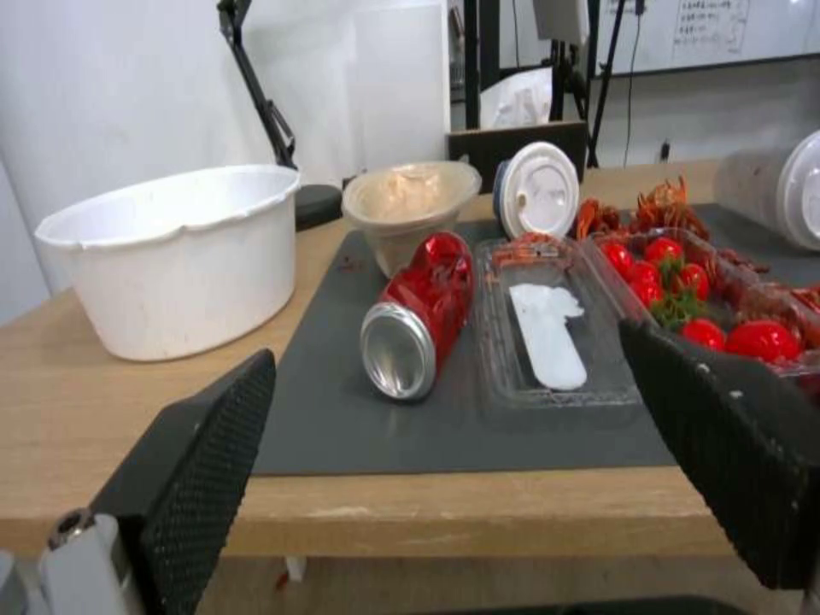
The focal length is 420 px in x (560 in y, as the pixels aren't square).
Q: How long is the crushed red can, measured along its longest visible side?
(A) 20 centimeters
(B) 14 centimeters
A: B
